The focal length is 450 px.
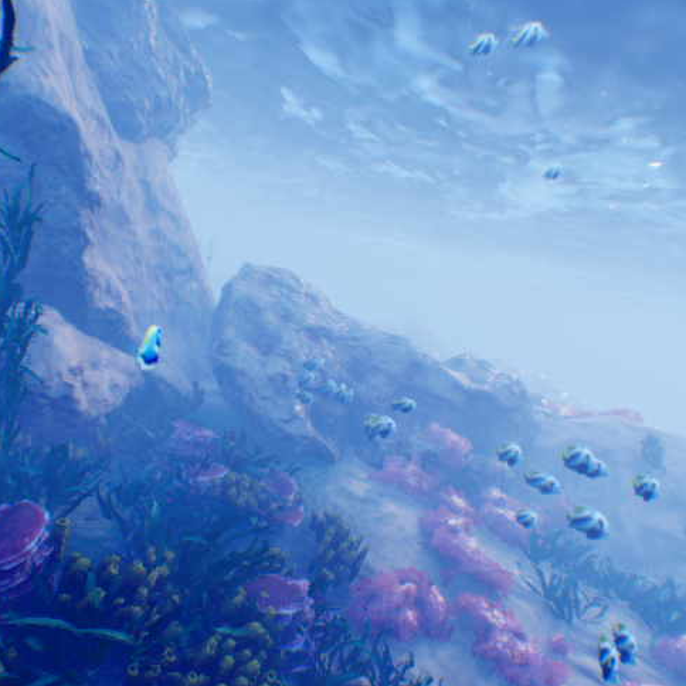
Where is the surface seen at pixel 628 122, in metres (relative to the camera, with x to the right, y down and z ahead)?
(9.09, -7.03, 14.96)

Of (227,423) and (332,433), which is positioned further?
(332,433)

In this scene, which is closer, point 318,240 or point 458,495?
point 458,495

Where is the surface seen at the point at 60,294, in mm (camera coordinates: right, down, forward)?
(-6268, -1071, 9793)

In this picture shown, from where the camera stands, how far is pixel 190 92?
15.9 m

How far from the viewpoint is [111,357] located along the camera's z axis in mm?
10497

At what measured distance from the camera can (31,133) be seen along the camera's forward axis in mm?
8705

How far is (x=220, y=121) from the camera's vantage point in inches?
978

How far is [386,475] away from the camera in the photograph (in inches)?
453

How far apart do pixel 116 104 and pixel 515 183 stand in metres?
18.5

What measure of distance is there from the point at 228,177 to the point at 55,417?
35.7m

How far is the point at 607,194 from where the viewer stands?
71.5ft

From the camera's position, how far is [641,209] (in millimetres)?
22564

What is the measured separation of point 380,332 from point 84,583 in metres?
12.4

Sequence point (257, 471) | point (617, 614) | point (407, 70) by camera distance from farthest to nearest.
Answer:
point (407, 70) → point (617, 614) → point (257, 471)

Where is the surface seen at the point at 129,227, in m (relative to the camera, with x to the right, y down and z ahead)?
(-6.16, -3.31, 12.84)

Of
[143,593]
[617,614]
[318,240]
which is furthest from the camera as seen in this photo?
[318,240]

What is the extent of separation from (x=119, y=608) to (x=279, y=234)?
256ft

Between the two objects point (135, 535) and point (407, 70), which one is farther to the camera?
point (407, 70)

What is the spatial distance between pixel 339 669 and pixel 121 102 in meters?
14.3

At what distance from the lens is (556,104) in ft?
48.8

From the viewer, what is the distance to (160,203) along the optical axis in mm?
14912

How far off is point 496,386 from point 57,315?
13073 mm
